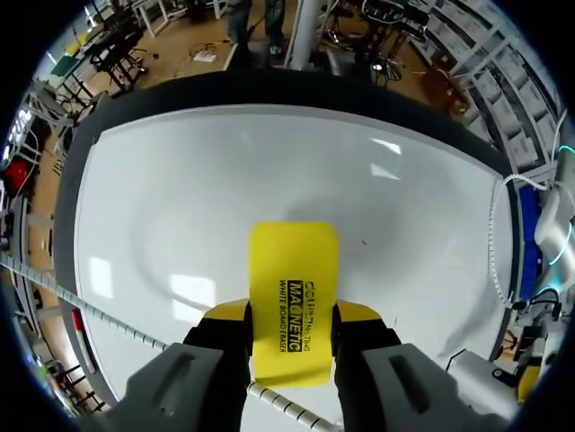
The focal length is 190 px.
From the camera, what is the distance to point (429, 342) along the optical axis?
0.169 m

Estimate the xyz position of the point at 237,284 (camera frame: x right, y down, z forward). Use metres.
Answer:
(-0.050, 0.059, 0.162)

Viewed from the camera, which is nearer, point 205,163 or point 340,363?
point 340,363

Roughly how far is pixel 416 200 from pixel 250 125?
0.682 feet

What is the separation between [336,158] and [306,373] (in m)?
0.187

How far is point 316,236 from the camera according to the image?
9.9cm

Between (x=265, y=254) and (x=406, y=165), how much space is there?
201 millimetres

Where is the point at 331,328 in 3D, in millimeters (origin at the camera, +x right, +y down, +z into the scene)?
(22, 59, 90)

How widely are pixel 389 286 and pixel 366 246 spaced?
54 mm

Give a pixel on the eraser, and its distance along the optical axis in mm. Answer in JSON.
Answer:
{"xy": [294, 298], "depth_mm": 92}

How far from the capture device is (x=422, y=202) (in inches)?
7.50

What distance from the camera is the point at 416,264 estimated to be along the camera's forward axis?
0.590 feet

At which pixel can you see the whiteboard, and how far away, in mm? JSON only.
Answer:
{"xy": [181, 207], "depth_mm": 166}

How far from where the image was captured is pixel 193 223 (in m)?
0.165

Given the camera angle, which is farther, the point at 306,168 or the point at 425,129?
the point at 425,129

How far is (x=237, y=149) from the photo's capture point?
17.8 centimetres

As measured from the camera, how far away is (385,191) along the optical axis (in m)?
0.187

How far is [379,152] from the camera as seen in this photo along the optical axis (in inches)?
7.56
